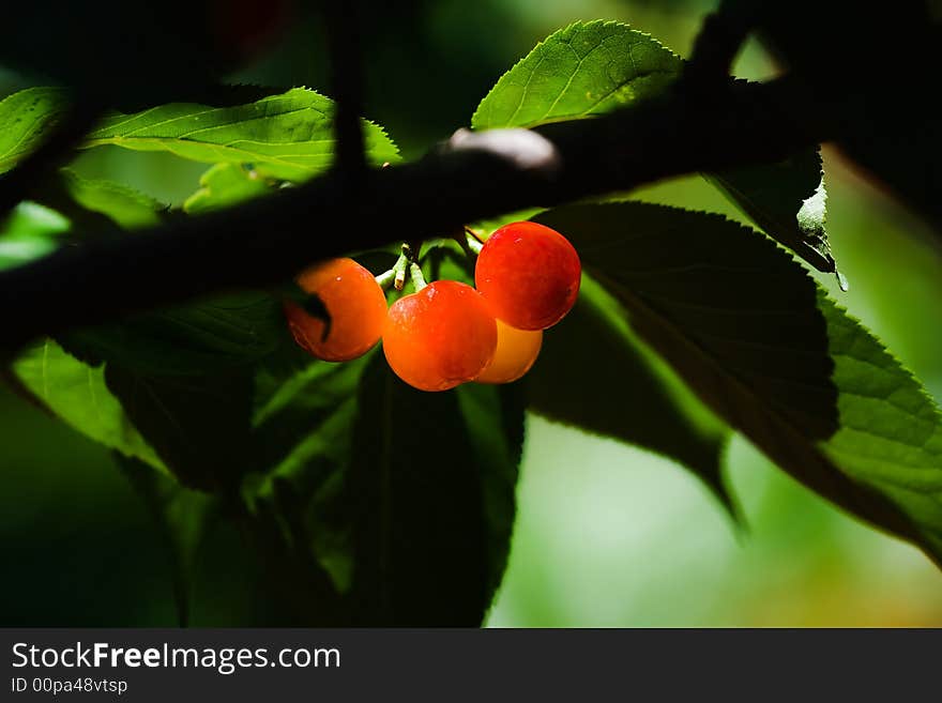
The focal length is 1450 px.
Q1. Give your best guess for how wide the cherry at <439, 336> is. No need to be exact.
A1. 2cm

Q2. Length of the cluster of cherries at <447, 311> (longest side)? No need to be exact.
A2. 5cm

